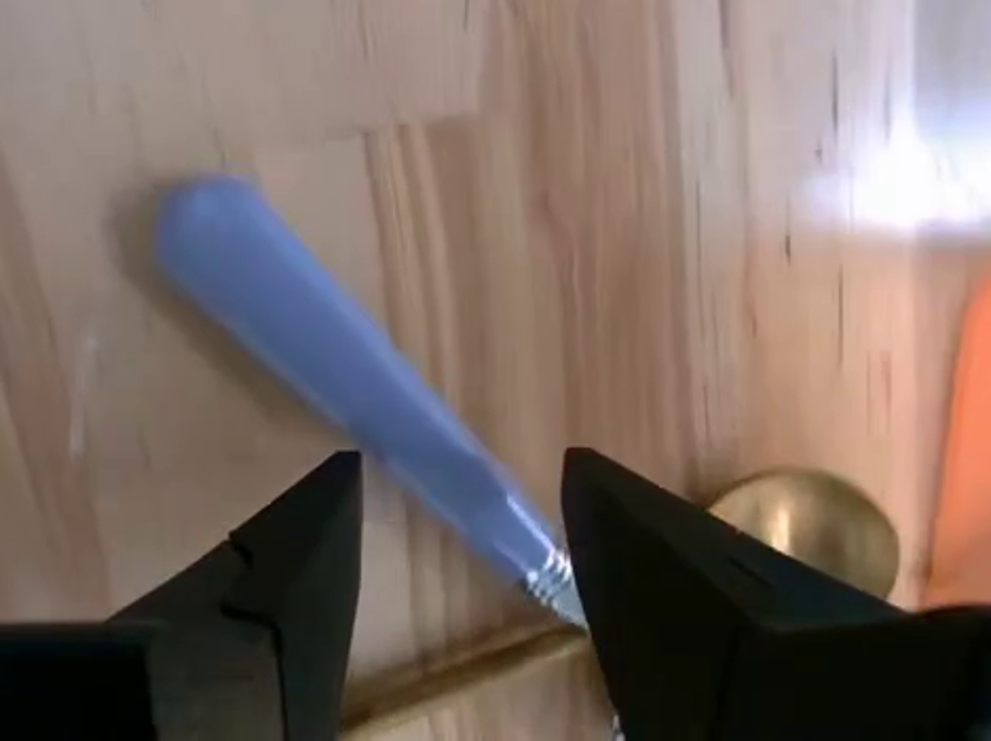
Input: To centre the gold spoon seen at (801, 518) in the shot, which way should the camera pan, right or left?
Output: right
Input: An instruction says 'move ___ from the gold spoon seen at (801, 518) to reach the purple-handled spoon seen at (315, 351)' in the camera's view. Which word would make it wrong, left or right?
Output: right
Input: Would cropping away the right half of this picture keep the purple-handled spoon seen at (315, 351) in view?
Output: yes
